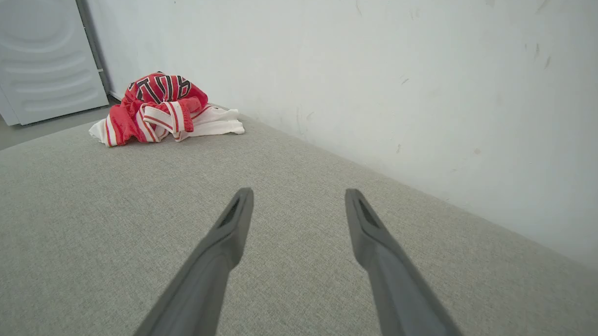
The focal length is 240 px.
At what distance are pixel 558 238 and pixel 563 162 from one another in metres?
0.13

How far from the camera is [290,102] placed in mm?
608

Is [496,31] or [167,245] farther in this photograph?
[496,31]

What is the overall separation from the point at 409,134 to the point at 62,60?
1710 mm

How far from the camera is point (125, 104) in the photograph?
15.61 inches

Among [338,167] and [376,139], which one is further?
[376,139]

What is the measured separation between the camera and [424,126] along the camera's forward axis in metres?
0.43

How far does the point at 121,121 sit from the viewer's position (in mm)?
367

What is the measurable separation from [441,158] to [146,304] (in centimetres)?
46.9

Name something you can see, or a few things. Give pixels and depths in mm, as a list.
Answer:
- garment [159,108]: 362 mm

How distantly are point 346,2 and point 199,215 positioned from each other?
43.2 centimetres

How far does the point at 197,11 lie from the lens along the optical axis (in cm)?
67.9

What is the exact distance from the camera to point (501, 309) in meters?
0.20

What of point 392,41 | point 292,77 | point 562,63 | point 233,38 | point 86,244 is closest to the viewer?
point 86,244

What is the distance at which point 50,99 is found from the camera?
4.075 ft

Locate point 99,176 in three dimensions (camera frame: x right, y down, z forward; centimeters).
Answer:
(-25.7, 1.1, 30.5)

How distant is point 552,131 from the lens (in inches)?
12.70

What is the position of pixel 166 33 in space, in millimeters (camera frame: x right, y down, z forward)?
(-468, -477, 829)
